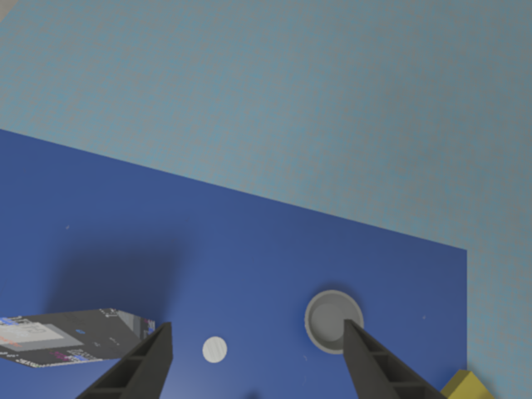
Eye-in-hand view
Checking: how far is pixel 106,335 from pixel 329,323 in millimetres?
209
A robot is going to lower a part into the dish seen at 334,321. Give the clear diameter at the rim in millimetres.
52
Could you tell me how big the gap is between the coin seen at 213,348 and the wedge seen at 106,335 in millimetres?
45
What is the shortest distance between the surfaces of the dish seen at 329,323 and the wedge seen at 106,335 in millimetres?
142
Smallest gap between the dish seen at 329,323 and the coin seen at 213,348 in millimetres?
78
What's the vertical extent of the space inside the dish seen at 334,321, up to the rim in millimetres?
19
